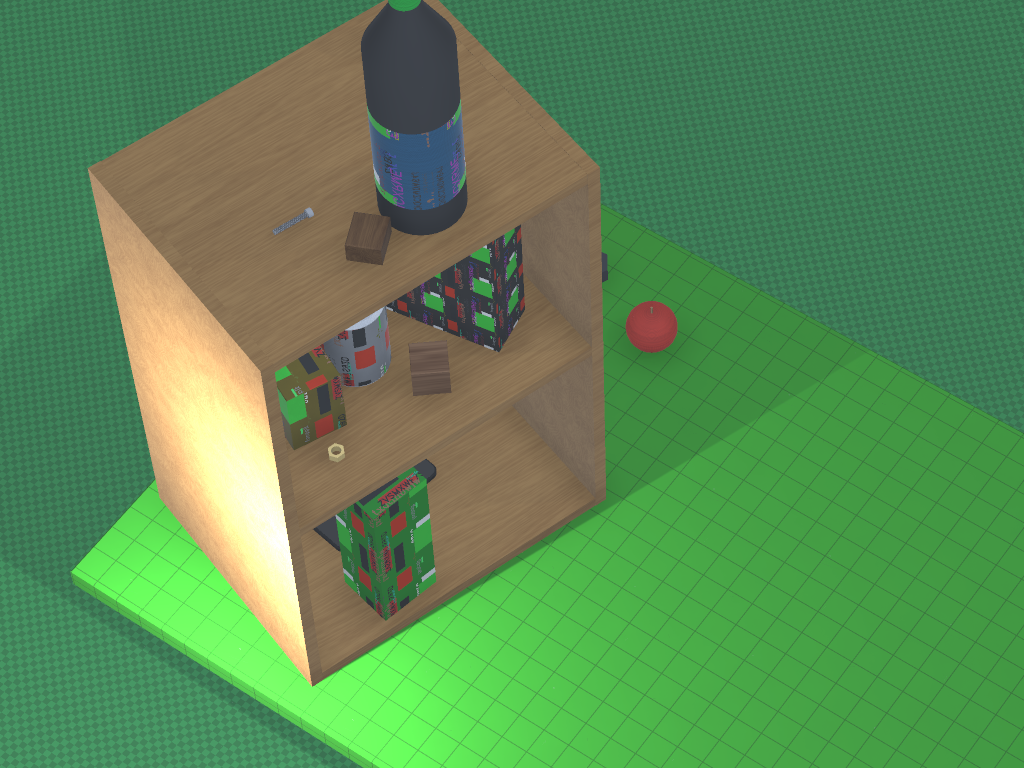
**Question:** Quick one: the spot at (141, 466) or the cube at (429, 368), which is farther out from the camera?
**Answer:** The spot at (141, 466)

**Question:** Along the viewing direction, how far away is the bolt at (295, 220)?
**Answer:** 10.8 feet

**Question:** farther from camera: the block at (368, 238) or the spot at (257, 711)?
**Answer:** The spot at (257, 711)

**Question:** what is distance of the box at (389, 544) to the camera
**Answer:** 11.9 feet

**Question:** Let me check the distance from the cube at (429, 368) to the bolt at (295, 220).
**Answer:** 0.9 feet

**Question:** How far back from the lens is the spot at (605, 528)?
**Answer:** 12.5 feet

**Question:** How far away from the viewer does the spot at (557, 425) sit?
**Answer:** 12.4 feet

**Question:** From where the camera sits, does the spot at (713, 375) lie nearer than the spot at (321, 139)? True or false?
**Answer:** False

